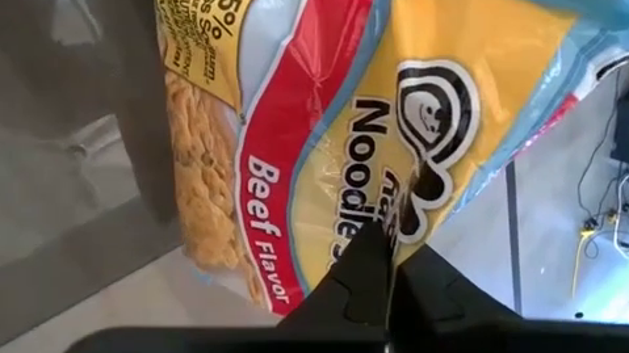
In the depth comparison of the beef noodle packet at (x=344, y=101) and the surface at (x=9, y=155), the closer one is the beef noodle packet at (x=344, y=101).
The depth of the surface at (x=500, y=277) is 2.3 m.
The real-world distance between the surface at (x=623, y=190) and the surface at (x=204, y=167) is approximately 3.7 m.
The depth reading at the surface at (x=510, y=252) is 2.3 m.
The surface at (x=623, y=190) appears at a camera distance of 3.0 m.
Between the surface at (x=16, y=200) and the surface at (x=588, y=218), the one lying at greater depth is the surface at (x=588, y=218).
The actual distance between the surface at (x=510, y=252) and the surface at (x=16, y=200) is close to 2.5 m.
